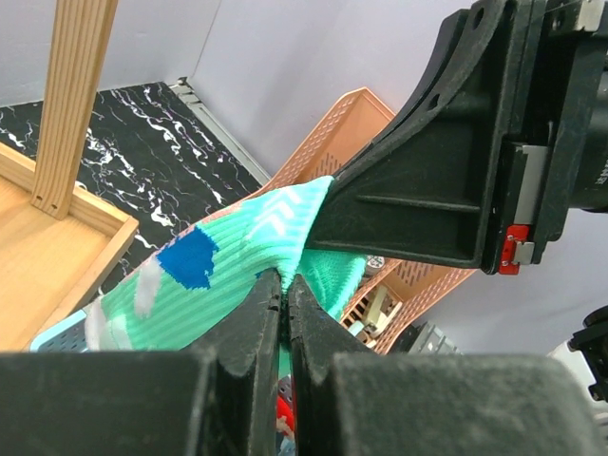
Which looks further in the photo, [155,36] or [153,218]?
[155,36]

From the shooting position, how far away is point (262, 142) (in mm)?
891

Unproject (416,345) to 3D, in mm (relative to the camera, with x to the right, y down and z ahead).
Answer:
(215, 225, 791)

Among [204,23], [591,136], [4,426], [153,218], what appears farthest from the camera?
[204,23]

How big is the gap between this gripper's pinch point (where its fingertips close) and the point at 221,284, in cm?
2.7

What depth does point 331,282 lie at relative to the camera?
182 millimetres

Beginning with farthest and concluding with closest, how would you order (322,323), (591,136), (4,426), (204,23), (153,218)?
(204,23), (153,218), (591,136), (322,323), (4,426)

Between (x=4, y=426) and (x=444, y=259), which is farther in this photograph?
(x=444, y=259)

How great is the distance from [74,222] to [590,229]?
75.5 centimetres

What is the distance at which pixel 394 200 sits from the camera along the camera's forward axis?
17.0 centimetres

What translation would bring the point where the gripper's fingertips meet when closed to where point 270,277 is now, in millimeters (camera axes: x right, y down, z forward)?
(-4, -3, -15)

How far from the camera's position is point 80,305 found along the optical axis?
0.479m

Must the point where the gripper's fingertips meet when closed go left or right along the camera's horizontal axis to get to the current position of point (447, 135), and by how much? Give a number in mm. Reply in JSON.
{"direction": "right", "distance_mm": 64}

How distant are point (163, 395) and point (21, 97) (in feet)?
2.610

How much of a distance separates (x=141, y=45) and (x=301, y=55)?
11.86 inches

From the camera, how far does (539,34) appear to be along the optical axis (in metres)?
0.142

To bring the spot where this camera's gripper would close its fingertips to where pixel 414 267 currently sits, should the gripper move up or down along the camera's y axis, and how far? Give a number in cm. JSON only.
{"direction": "down", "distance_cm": 5.4}

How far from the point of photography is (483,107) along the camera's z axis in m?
0.156

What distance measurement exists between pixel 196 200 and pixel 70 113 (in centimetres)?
30.2

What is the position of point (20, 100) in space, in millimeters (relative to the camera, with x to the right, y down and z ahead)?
(-465, -209, 651)

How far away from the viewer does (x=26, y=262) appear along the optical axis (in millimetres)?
505

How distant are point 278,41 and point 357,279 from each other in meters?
0.704

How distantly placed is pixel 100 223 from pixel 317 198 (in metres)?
0.502

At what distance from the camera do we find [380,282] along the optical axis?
0.805m

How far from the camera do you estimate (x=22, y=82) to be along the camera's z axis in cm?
62.9

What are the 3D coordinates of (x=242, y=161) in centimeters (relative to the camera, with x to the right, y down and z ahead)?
(-12.8, -13.7, 85.1)

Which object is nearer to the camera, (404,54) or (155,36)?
(404,54)
